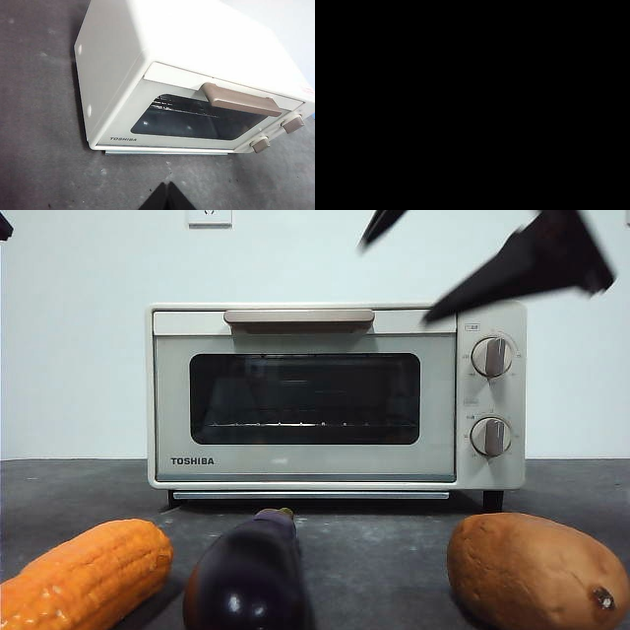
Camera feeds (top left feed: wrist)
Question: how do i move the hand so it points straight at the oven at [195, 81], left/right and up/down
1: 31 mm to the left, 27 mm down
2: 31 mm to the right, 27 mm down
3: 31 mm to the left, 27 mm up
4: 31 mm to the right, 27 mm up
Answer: 4

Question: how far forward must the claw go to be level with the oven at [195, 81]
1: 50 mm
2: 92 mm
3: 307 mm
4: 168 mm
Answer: 4

